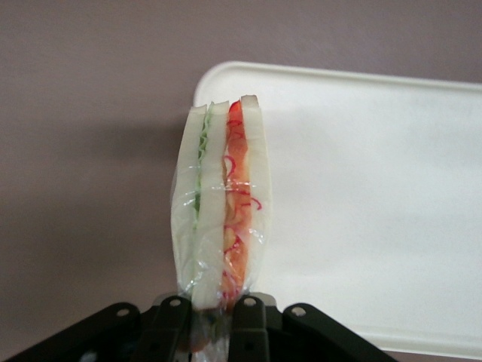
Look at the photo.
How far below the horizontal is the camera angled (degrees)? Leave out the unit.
74
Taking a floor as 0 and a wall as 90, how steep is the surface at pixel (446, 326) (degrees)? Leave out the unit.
1
